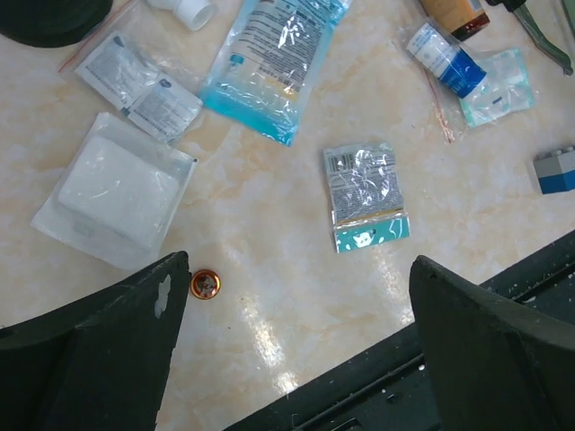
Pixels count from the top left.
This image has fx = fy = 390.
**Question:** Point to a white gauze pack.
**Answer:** (x=117, y=189)

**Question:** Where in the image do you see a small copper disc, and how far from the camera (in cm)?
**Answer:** (x=206, y=284), 33.6 cm

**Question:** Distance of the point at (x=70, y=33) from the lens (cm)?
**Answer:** 32.2 cm

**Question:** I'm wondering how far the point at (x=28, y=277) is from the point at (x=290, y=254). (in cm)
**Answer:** 21.7 cm

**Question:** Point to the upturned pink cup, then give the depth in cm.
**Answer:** Not in this picture

